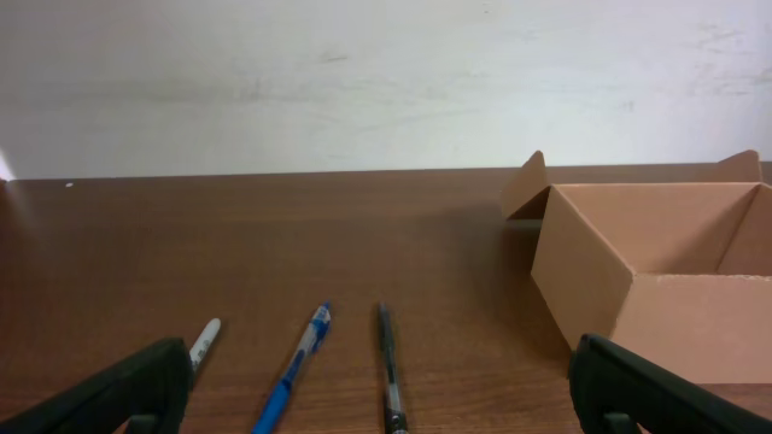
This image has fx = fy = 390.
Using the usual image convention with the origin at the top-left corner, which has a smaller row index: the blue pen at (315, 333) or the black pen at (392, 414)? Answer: The blue pen
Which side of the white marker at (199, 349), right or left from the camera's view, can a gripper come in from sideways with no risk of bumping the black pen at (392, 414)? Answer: Left
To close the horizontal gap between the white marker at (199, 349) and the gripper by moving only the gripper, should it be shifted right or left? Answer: Left
